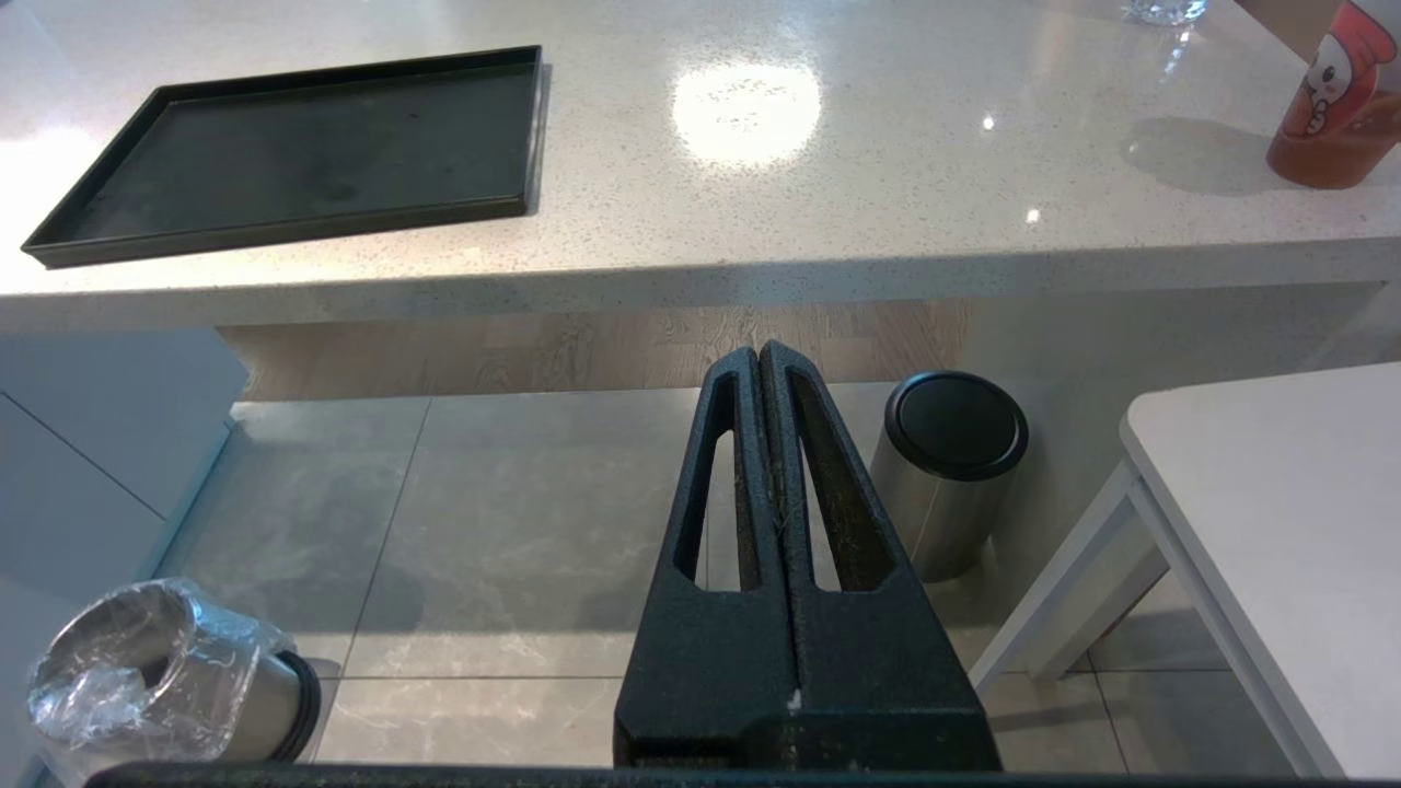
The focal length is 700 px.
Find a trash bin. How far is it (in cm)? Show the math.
Pixel: (950, 447)
Endpoints: (878, 446), (1001, 500)
Size in the image = sqrt((1001 - 878)^2 + (500 - 446)^2) = 134 px
Real size: about 18.9 cm
Depth = focal length * real size / size in the image = 700 * 18.9 / 134 = 98.7 cm
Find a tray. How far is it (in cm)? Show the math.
Pixel: (381, 146)
Endpoints: (79, 180), (536, 129)
Size in the image = sqrt((536 - 79)^2 + (180 - 129)^2) = 460 px
Real size: about 36.3 cm
Depth = focal length * real size / size in the image = 700 * 36.3 / 460 = 55.2 cm
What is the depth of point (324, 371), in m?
1.539
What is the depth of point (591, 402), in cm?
144.7
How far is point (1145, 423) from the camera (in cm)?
49.0
